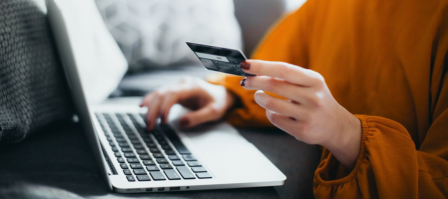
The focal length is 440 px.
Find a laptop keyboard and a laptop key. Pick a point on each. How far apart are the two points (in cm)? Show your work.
Laptop keyboard: at (149, 150), depth ≈ 59.4 cm
Laptop key: at (174, 139), depth ≈ 64.6 cm
Offset in the image plane ≈ 3.0 cm
Depth offset = 64.6 − 59.4 = 5.2 cm
Total distance = √(offset in the image plane² + depth offset²) = √(3.0² + 5.2²) = 6.0 cm
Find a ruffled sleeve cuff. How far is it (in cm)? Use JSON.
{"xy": [334, 163], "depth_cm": 57.8}
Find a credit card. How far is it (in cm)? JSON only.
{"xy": [219, 58], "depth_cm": 47.4}
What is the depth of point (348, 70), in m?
0.718
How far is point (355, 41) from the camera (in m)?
0.723
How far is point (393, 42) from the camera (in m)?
0.673
